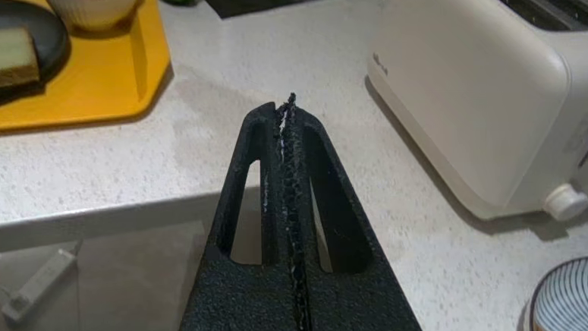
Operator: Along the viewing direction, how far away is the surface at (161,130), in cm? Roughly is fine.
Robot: approx. 46 cm
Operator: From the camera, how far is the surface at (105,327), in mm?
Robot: approx. 1129 mm
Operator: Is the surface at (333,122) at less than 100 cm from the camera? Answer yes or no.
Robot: yes
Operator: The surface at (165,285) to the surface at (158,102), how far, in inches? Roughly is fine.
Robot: approx. 33 in
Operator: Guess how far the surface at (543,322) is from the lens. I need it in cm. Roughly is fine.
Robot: approx. 37 cm
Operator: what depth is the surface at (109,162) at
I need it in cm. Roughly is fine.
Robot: approx. 42 cm
